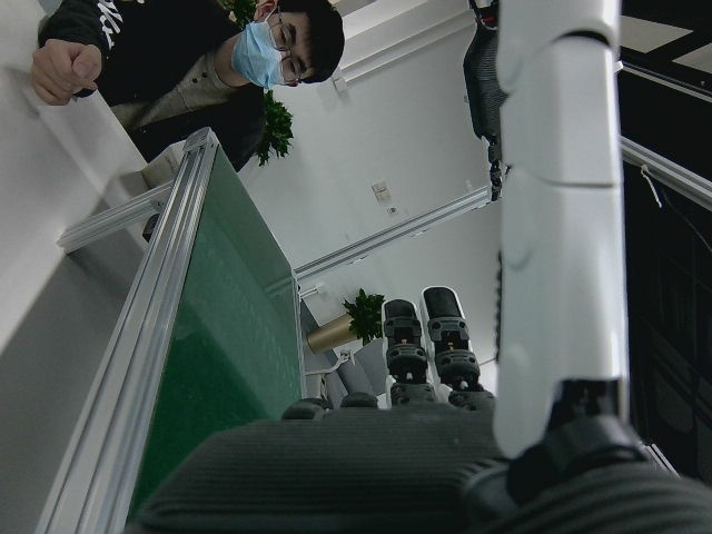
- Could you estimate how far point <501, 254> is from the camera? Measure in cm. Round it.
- 9 cm
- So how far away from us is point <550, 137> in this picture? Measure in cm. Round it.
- 8 cm
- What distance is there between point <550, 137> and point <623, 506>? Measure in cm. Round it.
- 5 cm
